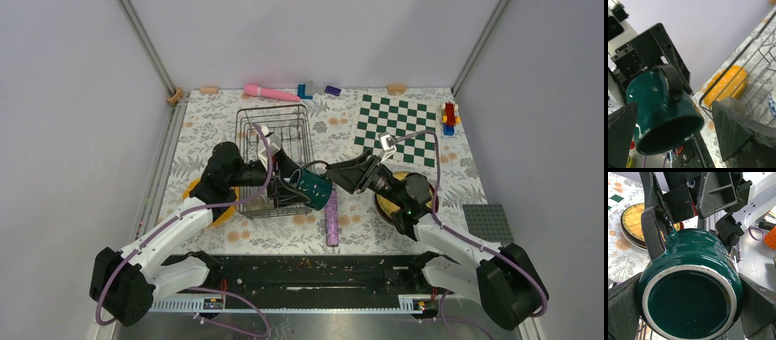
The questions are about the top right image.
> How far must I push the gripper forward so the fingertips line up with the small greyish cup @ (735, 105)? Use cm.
13.2 centimetres in the pointing direction.
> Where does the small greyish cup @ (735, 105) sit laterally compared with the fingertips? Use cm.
Approximately 15.9 centimetres to the right.
